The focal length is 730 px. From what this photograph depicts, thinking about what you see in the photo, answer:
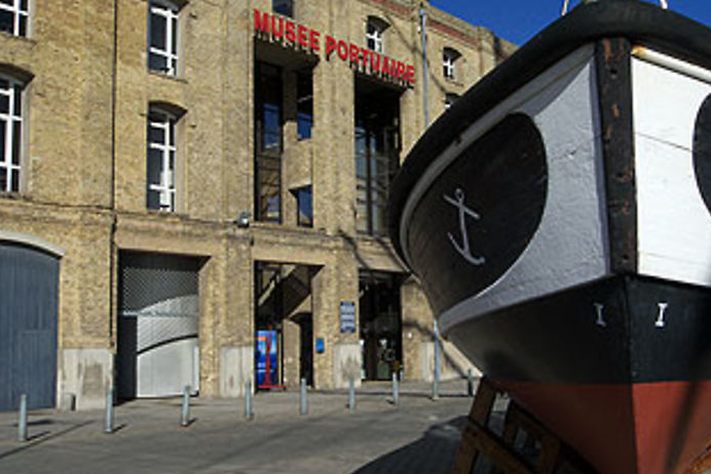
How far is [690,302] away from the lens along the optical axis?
352 centimetres

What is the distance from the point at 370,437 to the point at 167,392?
432 inches

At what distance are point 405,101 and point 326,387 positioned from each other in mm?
11481

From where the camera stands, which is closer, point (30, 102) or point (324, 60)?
point (30, 102)

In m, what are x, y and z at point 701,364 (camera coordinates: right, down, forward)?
(1.76, 0.65, 3.61)

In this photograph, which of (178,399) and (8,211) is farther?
(178,399)

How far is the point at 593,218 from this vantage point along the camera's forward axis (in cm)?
355

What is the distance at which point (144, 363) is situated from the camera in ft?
67.8

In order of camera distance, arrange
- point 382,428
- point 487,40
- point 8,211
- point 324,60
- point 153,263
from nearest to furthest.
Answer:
point 382,428 < point 8,211 < point 153,263 < point 324,60 < point 487,40

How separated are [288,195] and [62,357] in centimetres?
1052

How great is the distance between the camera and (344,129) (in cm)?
2543

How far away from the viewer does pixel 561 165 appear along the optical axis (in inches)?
147

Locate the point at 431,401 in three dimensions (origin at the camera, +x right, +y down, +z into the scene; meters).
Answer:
(1.91, 4.15, 18.29)

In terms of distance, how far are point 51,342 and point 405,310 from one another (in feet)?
43.1

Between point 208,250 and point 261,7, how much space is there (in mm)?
8128

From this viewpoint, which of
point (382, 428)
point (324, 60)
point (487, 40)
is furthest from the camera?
point (487, 40)

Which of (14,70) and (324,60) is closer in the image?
(14,70)

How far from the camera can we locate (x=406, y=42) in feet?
92.5

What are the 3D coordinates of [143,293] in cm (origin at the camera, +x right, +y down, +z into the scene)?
(-586, 157, 2056)

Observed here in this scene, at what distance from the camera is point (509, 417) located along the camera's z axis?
6577mm

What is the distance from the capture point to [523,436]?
11080 millimetres

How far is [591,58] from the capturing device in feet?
11.6

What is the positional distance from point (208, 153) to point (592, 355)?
746 inches
